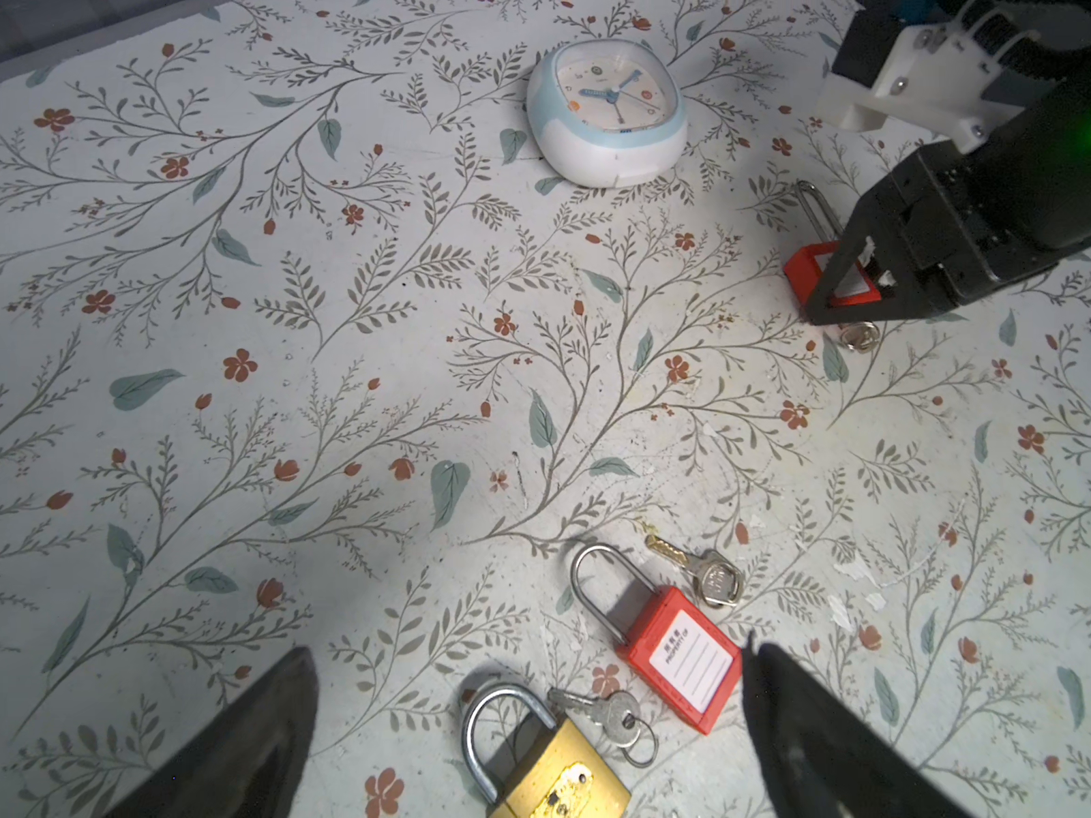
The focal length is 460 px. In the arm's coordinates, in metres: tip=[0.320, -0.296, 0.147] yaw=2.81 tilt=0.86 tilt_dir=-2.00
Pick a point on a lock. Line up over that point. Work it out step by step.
Lock: at (564, 782)
Spot straight below the gripper: (494, 640)
Gap right in the image ~ 0.029 m
Gap up in the image ~ -0.049 m
Image right, in the arm's axes = (cos(yaw), sin(yaw)) = (cos(2.81), sin(2.81)) = (-0.946, 0.326)
Image up, in the arm's axes = (-sin(yaw), cos(yaw)) = (-0.326, -0.946)
Move = gap right * image right + gap up * image up = 0.029 * (-0.946, 0.326) + (-0.049) * (-0.326, -0.946) = (-0.011, 0.056) m
New position = tip + move = (0.320, -0.296) + (-0.011, 0.056) = (0.309, -0.240) m
Length of the move = sqrt((-0.011)**2 + 0.056**2) = 0.057 m
Lined up to begin with (within 0.02 m)? 0.057 >= 0.02, so no
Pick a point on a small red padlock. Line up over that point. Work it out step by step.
Small red padlock: at (674, 649)
Spot straight below the gripper: (494, 640)
Gap right in the image ~ 0.080 m
Gap up in the image ~ -0.003 m
Image right, in the arm's axes = (cos(yaw), sin(yaw)) = (cos(2.81), sin(2.81)) = (-0.946, 0.326)
Image up, in the arm's axes = (-sin(yaw), cos(yaw)) = (-0.326, -0.946)
Move = gap right * image right + gap up * image up = 0.080 * (-0.946, 0.326) + (-0.003) * (-0.326, -0.946) = (-0.075, 0.029) m
New position = tip + move = (0.320, -0.296) + (-0.075, 0.029) = (0.245, -0.267) m
Length of the move = sqrt((-0.075)**2 + 0.029**2) = 0.080 m
Lined up to begin with (within 0.02 m)? 0.080 >= 0.02, so no
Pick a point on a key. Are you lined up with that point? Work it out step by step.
Key: at (719, 581)
Spot straight below the gripper: (494, 640)
Gap right in the image ~ 0.115 m
Gap up in the image ~ 0.025 m
Image right, in the arm's axes = (cos(yaw), sin(yaw)) = (cos(2.81), sin(2.81)) = (-0.946, 0.326)
Image up, in the arm's axes = (-sin(yaw), cos(yaw)) = (-0.326, -0.946)
Move = gap right * image right + gap up * image up = 0.115 * (-0.946, 0.326) + 0.025 * (-0.326, -0.946) = (-0.117, 0.014) m
New position = tip + move = (0.320, -0.296) + (-0.117, 0.014) = (0.203, -0.282) m
Length of the move = sqrt((-0.117)**2 + 0.014**2) = 0.118 m
Lined up (within 0.02 m)? 0.118 >= 0.02, so no
